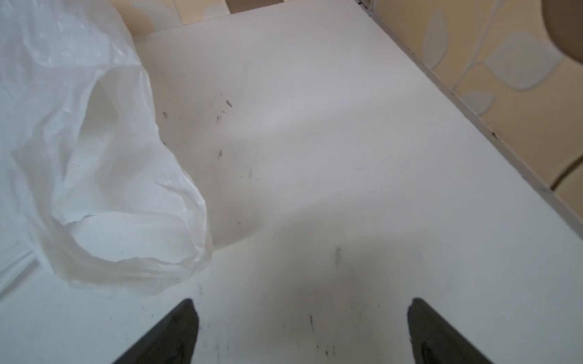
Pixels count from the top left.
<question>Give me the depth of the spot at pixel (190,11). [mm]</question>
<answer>384</answer>
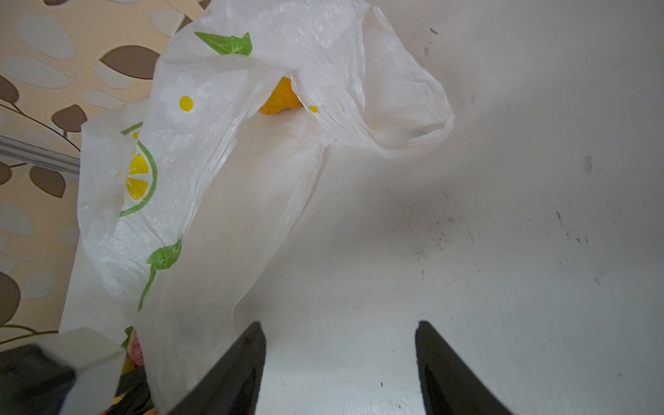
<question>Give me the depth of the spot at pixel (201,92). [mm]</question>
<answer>197</answer>
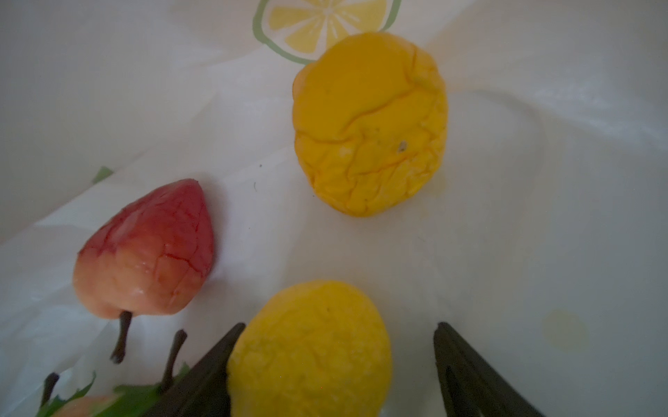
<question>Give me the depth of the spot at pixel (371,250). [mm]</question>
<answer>118</answer>
